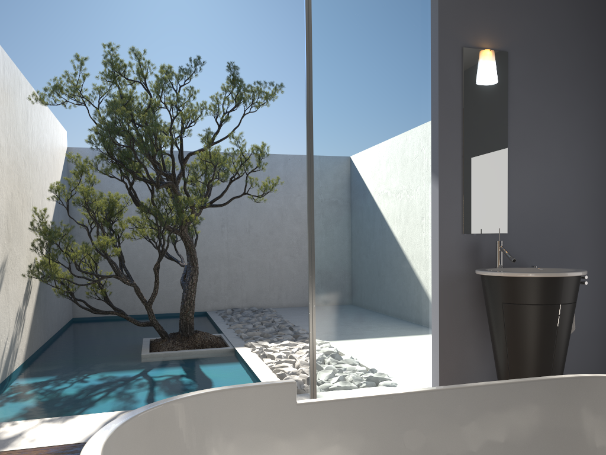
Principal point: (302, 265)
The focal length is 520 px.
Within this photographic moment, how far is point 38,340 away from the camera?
19.7 feet

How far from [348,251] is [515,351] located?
121cm

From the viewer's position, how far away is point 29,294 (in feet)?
18.5

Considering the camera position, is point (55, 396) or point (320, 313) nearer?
point (320, 313)

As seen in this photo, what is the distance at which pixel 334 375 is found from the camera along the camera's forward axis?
3.53m

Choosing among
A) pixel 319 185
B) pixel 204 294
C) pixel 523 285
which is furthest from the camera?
pixel 204 294

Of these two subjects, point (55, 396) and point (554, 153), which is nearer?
point (554, 153)

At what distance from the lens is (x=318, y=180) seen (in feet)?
11.3

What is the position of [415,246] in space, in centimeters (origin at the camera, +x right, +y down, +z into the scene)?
(79, -13, 366)

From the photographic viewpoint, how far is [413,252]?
3662 mm

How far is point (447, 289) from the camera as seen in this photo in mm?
3617

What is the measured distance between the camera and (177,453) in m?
1.52

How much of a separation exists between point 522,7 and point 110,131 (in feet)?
11.3

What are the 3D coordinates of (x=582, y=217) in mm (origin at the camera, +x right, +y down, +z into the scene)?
(2086, -361, 3904)

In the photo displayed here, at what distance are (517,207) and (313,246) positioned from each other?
152 cm

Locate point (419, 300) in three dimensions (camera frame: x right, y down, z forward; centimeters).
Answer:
(82, 24, 369)

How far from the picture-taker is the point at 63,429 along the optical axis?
3.34m

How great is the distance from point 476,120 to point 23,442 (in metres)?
3.56

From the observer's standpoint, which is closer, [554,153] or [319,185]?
[319,185]

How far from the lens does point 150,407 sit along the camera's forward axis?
145cm

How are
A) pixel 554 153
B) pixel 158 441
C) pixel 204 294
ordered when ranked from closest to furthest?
pixel 158 441 → pixel 554 153 → pixel 204 294

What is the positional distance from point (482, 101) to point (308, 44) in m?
1.26

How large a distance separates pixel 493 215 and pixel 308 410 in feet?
8.22
